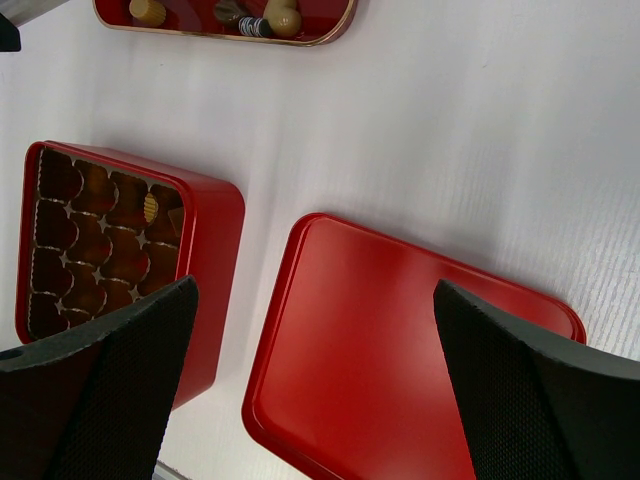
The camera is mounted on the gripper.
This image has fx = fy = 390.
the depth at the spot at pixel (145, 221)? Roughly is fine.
Approx. 30 cm

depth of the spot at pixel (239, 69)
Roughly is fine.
Approx. 29 cm

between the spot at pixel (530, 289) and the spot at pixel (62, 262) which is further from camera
The spot at pixel (62, 262)

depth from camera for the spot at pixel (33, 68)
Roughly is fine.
Approx. 40 cm

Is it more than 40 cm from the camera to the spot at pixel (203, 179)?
No

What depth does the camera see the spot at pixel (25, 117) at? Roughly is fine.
Approx. 41 cm

